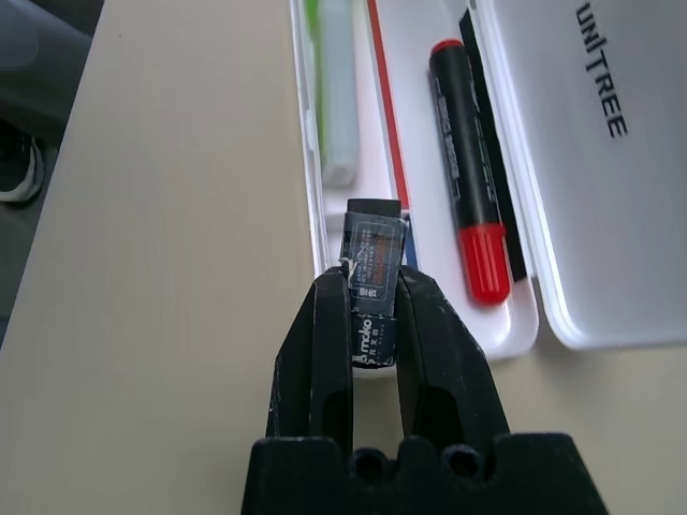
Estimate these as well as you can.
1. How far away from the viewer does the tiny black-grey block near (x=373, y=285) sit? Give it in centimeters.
11.3cm
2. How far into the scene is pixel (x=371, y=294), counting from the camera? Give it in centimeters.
11.2cm
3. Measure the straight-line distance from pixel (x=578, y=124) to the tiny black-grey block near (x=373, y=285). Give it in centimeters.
10.8cm
